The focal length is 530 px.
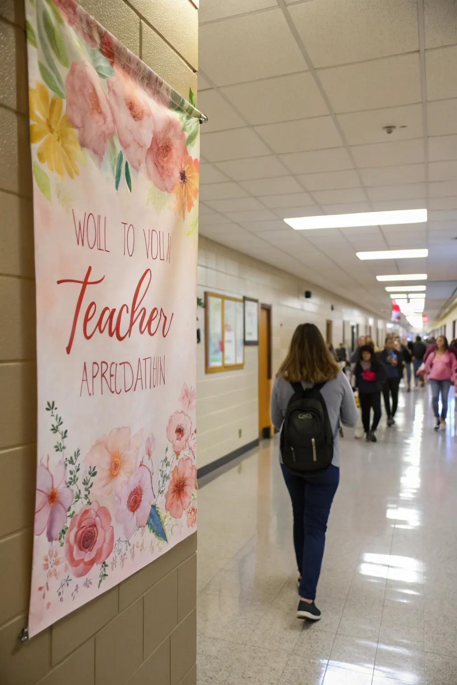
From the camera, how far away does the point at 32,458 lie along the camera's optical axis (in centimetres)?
106

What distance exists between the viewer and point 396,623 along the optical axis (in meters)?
2.76

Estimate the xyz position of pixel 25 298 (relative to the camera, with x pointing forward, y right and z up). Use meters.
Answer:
(1.04, -0.40, 0.09)

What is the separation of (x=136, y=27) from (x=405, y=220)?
455 centimetres

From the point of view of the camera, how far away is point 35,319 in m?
1.05

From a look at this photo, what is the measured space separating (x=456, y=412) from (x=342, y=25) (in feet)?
32.9

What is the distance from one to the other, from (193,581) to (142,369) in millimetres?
798

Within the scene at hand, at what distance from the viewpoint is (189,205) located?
166cm

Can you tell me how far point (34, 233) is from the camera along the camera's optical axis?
1.03 metres

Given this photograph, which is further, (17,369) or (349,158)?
(349,158)

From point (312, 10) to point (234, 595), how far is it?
295 centimetres

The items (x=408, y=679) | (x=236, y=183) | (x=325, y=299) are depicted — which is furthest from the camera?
(x=325, y=299)

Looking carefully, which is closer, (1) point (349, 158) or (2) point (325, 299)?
(1) point (349, 158)

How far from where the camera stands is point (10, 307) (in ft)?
3.29

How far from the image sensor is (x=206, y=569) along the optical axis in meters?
3.42

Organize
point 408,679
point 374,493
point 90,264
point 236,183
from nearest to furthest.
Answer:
point 90,264 → point 408,679 → point 236,183 → point 374,493

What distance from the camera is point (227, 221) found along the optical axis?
555 centimetres

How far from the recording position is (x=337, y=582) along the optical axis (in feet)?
10.6

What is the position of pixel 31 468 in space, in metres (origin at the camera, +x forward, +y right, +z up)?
(1.06, -0.39, -0.25)

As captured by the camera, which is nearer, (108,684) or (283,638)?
(108,684)

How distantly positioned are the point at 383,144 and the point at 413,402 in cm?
1001

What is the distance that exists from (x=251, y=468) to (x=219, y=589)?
10.4 feet

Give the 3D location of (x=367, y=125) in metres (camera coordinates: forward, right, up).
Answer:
(3.12, 0.81, 1.27)
